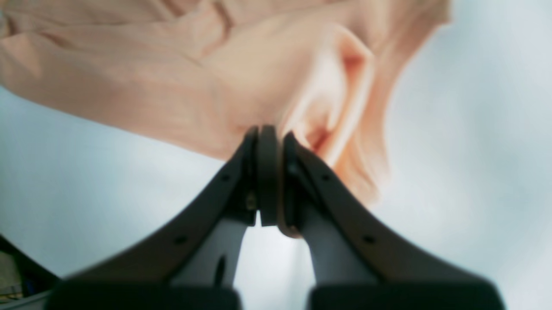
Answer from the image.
**i need the depth for the spot at pixel column 172, row 107
In cm, please. Roughly is fine.**
24 cm

**Which would the camera see as farther away: the spot at pixel column 469, row 235 or the spot at pixel column 123, row 54?**
the spot at pixel column 123, row 54

**the depth at the spot at pixel column 258, row 175 (cm)? Roughly is fine.**
9 cm

**What's the depth of the spot at pixel column 396, row 13 in this frame (cm)? Roughly is fine.**
19 cm

**What distance is there between the spot at pixel column 172, row 107 and the spot at pixel column 469, row 235 (cm)? Roughly is fine.**
28 cm

